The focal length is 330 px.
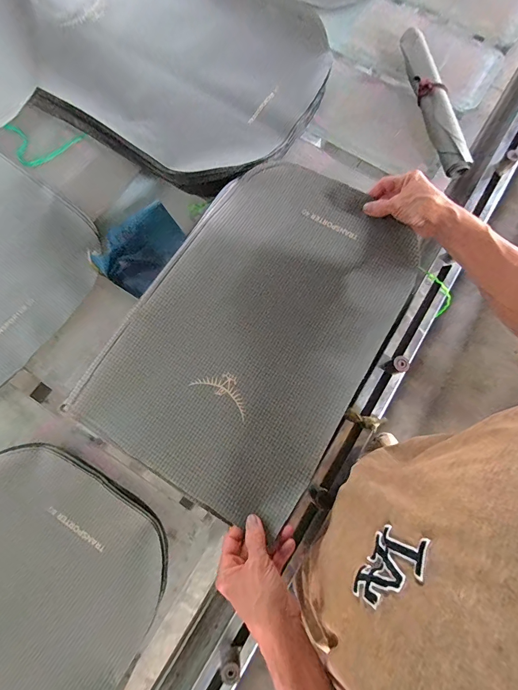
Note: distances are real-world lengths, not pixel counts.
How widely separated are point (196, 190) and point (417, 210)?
14.71 inches

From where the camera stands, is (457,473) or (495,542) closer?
(495,542)

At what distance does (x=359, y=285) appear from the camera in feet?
1.723

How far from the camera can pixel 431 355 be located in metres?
1.320

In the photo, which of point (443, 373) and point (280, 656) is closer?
point (280, 656)

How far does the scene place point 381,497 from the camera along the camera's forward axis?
31.5 cm

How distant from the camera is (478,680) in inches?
6.39

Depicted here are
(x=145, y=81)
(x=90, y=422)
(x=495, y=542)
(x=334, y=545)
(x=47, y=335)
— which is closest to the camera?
(x=495, y=542)

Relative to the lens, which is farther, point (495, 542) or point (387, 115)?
point (387, 115)

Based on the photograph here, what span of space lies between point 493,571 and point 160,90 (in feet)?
2.658

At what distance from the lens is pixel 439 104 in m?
0.645

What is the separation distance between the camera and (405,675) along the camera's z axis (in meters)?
0.191

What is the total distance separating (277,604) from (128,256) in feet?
1.802

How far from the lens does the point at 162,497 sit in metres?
0.497

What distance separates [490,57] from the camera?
71.0cm

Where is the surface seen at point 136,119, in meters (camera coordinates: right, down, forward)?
(-0.220, -0.406, 0.599)

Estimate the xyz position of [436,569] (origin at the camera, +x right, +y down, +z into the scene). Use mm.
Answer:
(119, 151, 224)

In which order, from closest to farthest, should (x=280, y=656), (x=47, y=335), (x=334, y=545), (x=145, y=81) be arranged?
1. (x=280, y=656)
2. (x=334, y=545)
3. (x=47, y=335)
4. (x=145, y=81)

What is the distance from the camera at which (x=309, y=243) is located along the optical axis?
53.6cm

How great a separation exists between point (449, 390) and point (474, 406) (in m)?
0.103

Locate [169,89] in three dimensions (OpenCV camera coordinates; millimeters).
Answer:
(-168, -479, 624)

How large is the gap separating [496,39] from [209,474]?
107.8 centimetres

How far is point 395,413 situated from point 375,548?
3.369 ft
